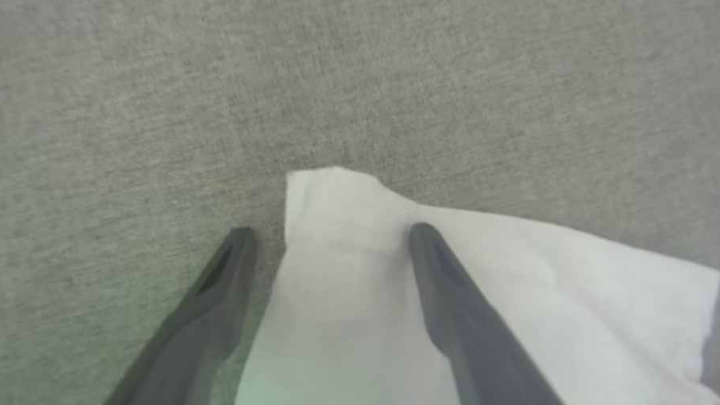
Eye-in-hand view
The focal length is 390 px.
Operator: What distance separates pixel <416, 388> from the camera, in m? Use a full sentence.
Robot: Relative to the camera, pixel <416, 388> sits at a depth of 0.110 m.
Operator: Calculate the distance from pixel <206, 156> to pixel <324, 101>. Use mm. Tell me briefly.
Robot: Straight-line distance, pixel <206, 156> to pixel <324, 101>: 37 mm.
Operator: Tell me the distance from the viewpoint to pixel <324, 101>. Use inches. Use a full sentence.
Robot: Pixel <324, 101> appears at a camera distance of 4.5 in.
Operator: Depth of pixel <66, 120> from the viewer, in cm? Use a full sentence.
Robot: From where the picture was taken, pixel <66, 120> is about 10.6 cm away.
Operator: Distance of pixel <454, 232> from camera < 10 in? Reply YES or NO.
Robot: YES
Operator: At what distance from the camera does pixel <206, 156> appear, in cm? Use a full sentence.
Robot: From where the picture was taken, pixel <206, 156> is about 10.8 cm away.
